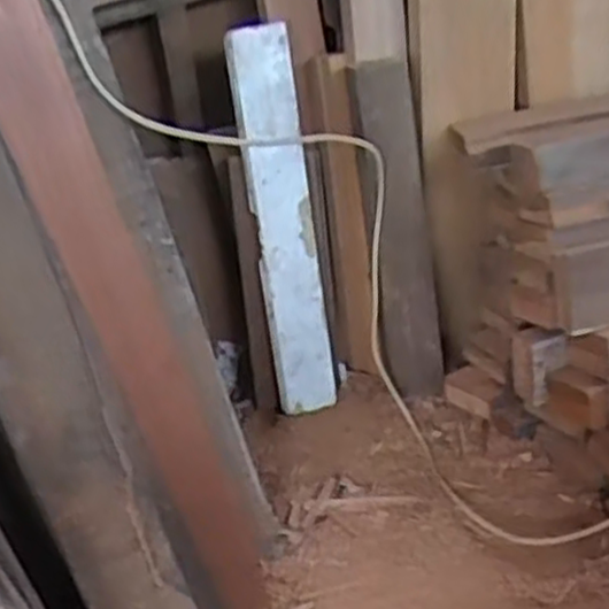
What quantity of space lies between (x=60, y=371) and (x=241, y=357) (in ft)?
2.510

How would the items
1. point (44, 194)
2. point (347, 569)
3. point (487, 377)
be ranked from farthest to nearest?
point (487, 377), point (347, 569), point (44, 194)

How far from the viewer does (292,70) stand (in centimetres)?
139.6

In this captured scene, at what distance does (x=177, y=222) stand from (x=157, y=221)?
398 millimetres

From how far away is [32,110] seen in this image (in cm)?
105.0

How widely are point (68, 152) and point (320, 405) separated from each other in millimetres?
769

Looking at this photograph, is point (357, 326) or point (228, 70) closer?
point (228, 70)

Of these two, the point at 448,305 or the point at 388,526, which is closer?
the point at 388,526

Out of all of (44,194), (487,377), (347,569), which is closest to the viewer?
(44,194)

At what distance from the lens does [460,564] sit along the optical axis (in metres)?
1.378

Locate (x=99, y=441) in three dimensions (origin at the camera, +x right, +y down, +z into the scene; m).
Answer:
(-0.225, 0.151, 0.955)

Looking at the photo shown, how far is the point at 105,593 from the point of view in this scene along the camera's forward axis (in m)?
0.986

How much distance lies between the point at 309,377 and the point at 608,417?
544 millimetres

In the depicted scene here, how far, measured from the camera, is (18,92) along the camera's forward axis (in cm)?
104.1

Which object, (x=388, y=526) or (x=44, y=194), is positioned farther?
(x=388, y=526)

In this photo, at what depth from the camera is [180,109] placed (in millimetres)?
1501

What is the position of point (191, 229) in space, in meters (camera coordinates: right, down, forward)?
(-0.201, -0.134, 1.565)

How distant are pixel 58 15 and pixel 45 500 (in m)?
0.566

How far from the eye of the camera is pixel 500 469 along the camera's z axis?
1.518 meters

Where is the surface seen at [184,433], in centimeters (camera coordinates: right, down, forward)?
(-17.4, 18.7, 126.6)

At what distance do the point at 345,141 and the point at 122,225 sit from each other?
40.2 centimetres

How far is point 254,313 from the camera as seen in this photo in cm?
160.9

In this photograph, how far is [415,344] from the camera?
160.3 centimetres
